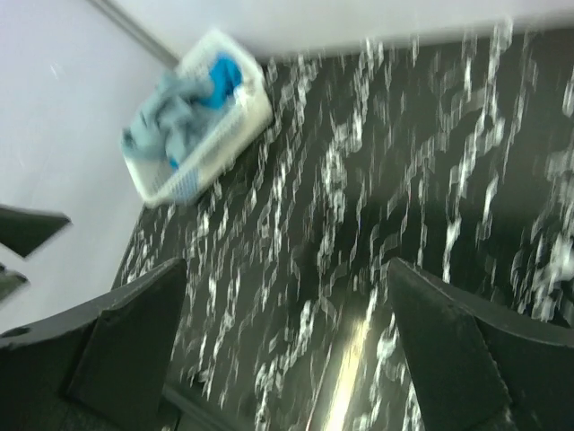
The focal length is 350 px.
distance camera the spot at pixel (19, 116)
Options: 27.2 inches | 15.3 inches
27.2 inches
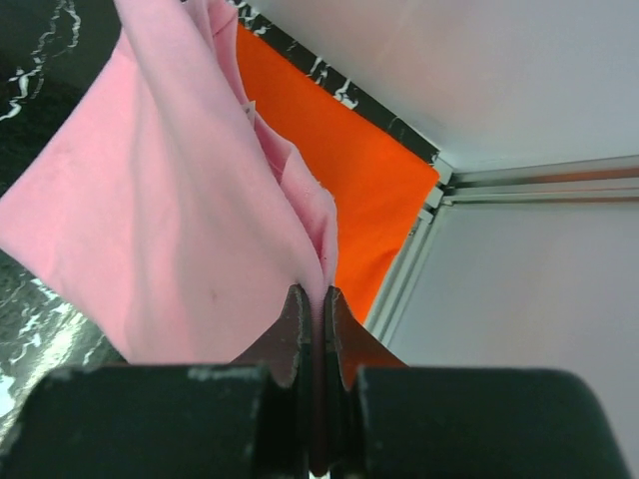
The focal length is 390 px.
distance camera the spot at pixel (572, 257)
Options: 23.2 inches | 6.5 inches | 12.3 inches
12.3 inches
